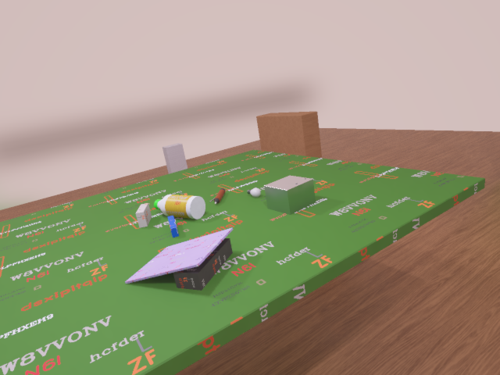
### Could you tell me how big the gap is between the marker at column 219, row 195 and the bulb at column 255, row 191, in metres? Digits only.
0.08

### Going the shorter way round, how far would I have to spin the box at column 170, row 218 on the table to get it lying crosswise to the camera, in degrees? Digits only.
72

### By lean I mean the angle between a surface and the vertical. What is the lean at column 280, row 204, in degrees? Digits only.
0

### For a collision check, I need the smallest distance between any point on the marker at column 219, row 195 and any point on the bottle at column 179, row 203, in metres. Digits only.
0.06

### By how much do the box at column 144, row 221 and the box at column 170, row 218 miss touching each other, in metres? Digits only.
0.07

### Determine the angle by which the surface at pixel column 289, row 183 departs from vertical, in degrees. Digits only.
90

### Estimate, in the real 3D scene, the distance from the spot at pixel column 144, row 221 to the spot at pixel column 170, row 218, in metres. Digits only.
0.09

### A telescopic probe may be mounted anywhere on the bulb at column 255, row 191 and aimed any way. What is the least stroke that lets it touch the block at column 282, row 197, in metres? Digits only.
0.09

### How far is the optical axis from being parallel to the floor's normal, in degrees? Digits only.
73

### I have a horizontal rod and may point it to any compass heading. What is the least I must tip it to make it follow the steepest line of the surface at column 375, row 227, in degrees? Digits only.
0

